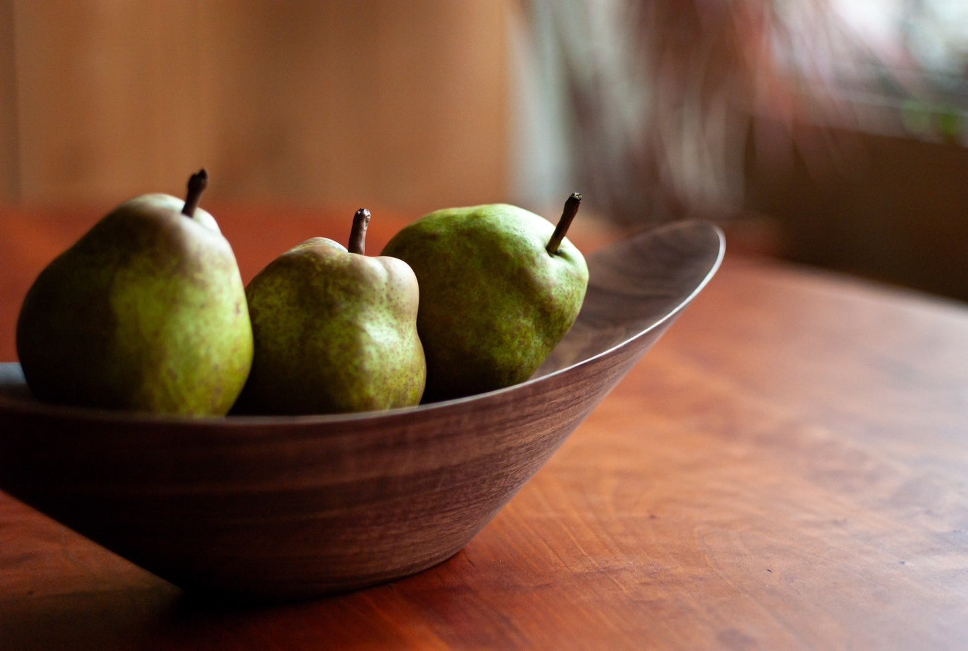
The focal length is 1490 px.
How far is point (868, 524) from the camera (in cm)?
56.7
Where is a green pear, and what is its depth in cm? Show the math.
Position in the image: (141, 313)
Opposite edges: (28, 381), (233, 257)
Size in the image = sqrt((233 - 28)**2 + (381 - 257)**2) = 240 px
True size ~ 7.0 cm
Depth = focal length * true size / size in the image = 1490 * 7.0 / 240 = 43.5 cm
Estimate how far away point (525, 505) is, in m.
0.572
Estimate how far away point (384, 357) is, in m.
0.472
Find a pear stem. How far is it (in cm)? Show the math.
Position in the image: (563, 222)
Opposite edges: (550, 254), (578, 193)
Size in the image = sqrt((578 - 550)**2 + (254 - 193)**2) = 67 px
True size ~ 2.4 cm
Depth = focal length * true size / size in the image = 1490 * 2.4 / 67 = 53.4 cm
